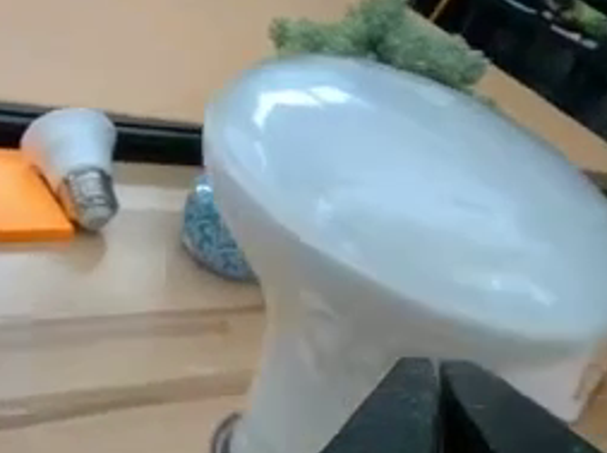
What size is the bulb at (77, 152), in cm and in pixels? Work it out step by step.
Actual span ≈ 5.9 cm
Endpoints: (48, 113), (116, 203)
Span in pixels = sqrt((116 - 48)^2 + (203 - 113)^2) = 113 px
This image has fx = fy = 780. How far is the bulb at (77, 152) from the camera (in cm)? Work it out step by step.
Depth = focal length * actual span / span in pixels = 780 * 5.9 / 113 = 40.7 cm
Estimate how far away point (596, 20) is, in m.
2.277
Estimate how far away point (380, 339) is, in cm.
12.8
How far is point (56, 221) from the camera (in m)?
0.381
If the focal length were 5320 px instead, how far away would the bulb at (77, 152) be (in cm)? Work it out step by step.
Depth = focal length * actual span / span in pixels = 5320 * 5.9 / 113 = 277.8 cm
